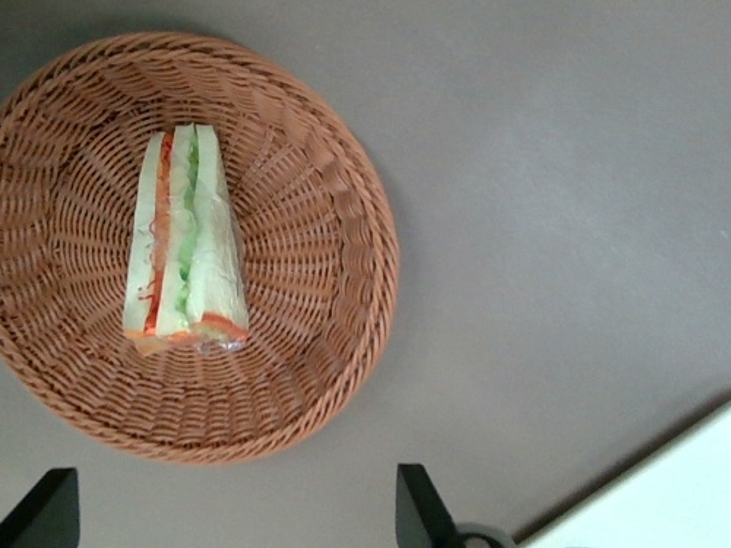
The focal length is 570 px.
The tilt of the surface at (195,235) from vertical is 39 degrees.
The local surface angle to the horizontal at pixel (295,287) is 7 degrees.
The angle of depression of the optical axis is 72 degrees.
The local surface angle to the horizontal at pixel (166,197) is 48 degrees.
